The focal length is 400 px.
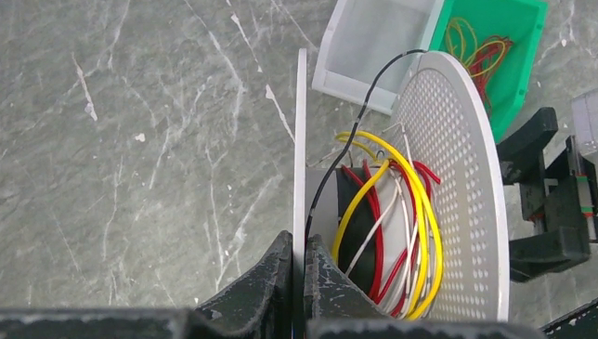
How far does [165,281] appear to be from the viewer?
1.630 ft

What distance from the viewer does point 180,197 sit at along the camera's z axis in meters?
0.519

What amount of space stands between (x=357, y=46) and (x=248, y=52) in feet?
0.492

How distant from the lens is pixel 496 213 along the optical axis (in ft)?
0.410

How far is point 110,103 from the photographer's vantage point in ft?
1.805

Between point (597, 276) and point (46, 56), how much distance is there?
0.782 metres

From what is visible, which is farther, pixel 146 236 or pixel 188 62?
pixel 188 62

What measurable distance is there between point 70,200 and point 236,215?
214 mm

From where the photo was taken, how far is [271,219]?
1.670 feet

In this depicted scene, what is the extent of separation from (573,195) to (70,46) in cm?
61.6

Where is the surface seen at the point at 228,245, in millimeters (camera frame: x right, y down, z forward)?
(-87, 96, 504)

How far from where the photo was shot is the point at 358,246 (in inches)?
7.08

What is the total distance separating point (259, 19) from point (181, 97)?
15.4cm

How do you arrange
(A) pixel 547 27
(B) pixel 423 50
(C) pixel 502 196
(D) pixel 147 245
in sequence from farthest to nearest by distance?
(A) pixel 547 27 > (D) pixel 147 245 > (B) pixel 423 50 > (C) pixel 502 196

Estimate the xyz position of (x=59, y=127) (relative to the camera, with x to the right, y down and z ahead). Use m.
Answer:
(-0.314, -0.054, 0.545)

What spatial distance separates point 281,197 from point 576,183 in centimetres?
32.8

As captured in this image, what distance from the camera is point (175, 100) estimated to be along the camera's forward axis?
548 millimetres

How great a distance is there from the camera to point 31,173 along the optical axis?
1.748 ft

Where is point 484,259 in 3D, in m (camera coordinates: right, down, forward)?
(0.062, 0.030, 0.129)

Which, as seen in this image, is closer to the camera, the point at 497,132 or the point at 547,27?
the point at 497,132

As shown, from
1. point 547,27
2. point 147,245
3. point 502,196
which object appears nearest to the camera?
point 502,196

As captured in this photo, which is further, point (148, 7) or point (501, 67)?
point (148, 7)

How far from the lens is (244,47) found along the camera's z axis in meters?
0.561
